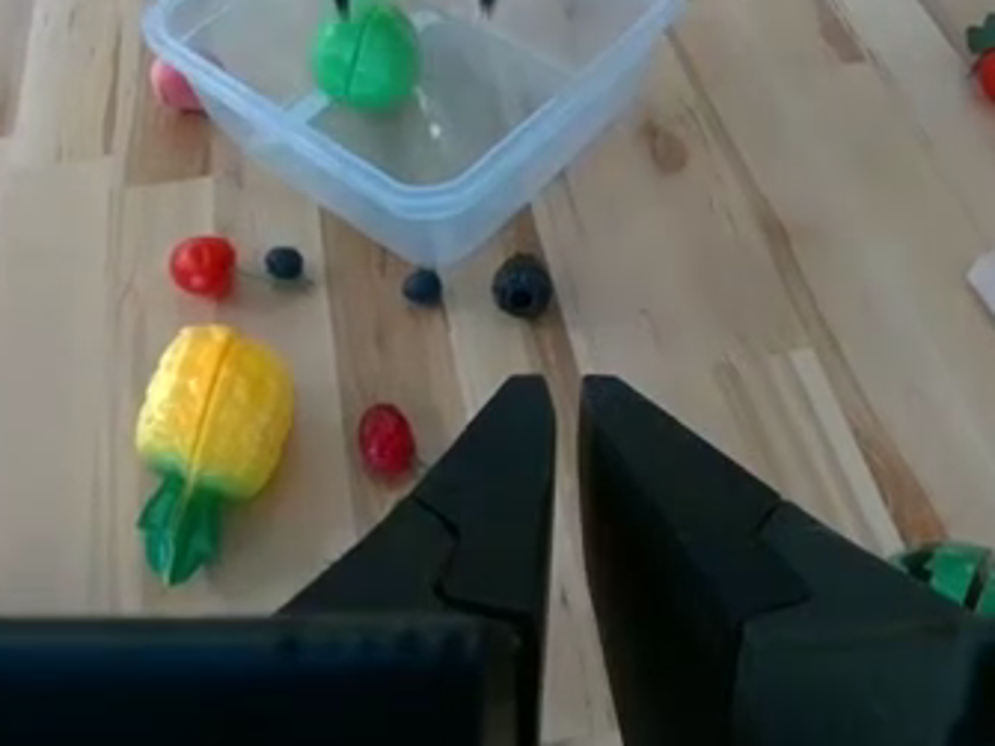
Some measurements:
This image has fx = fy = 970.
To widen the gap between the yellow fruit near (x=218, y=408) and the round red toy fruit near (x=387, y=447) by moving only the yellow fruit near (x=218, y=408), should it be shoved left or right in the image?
Left
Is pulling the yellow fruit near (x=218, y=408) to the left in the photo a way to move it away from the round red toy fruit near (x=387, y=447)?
Yes
